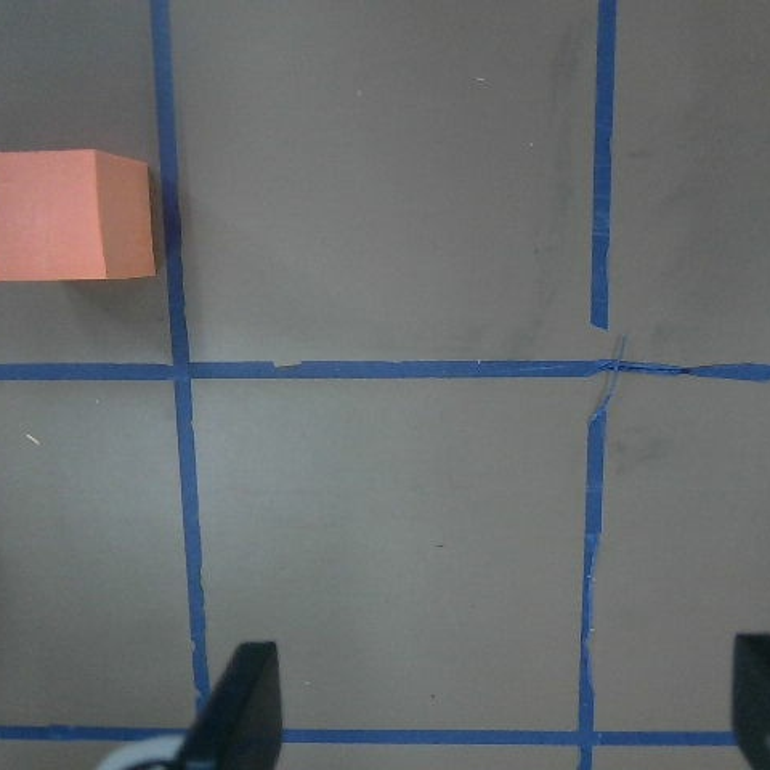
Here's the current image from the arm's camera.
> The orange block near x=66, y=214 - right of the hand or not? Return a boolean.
false
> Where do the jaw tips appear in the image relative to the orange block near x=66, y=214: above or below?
below
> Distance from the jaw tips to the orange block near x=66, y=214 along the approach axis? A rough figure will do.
roughly 9 in
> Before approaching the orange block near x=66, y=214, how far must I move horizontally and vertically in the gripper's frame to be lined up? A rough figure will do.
left by 8 in, up by 5 in
